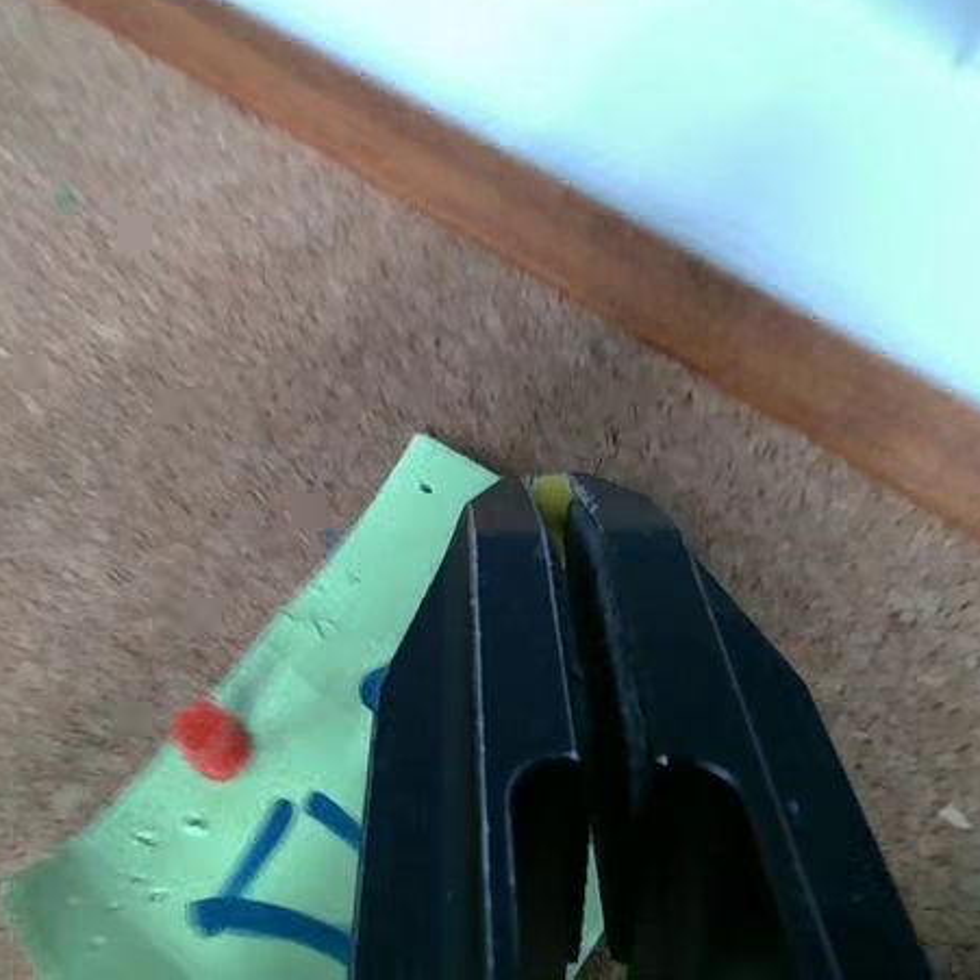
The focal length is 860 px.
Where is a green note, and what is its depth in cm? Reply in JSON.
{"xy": [98, 909], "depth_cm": 9.8}
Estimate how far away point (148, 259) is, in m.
0.141
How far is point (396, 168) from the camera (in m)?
0.148
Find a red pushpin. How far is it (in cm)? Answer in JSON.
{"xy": [209, 735], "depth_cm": 10.6}
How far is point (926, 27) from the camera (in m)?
0.173
